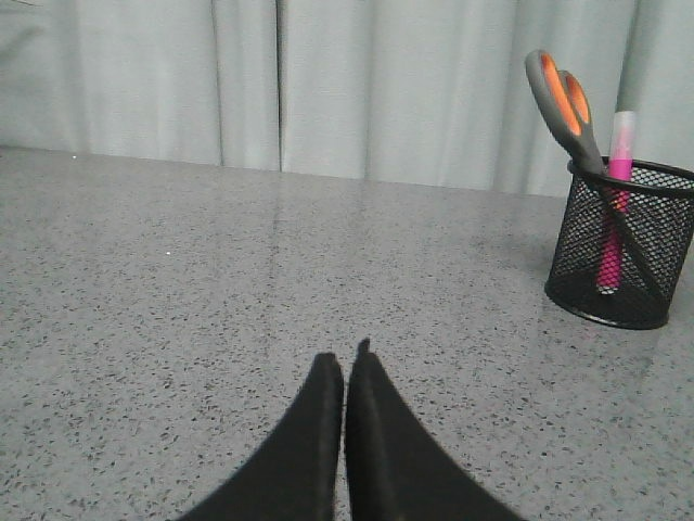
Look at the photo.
The photo places the spot at pixel (390, 366) at a depth of 29.5cm.
When the spot at pixel (268, 352) and the spot at pixel (93, 107) are compared by distance to the camera, the closer is the spot at pixel (268, 352).
Comparing the spot at pixel (457, 186) and the spot at pixel (437, 233), the more distant object is the spot at pixel (457, 186).
Seen from the camera, the spot at pixel (139, 467) lies at a depth of 21.7cm.
The spot at pixel (344, 26) appears at a camera distance of 59.3cm.
Between the spot at pixel (457, 186) and the spot at pixel (390, 366), the distance is 40.3cm.
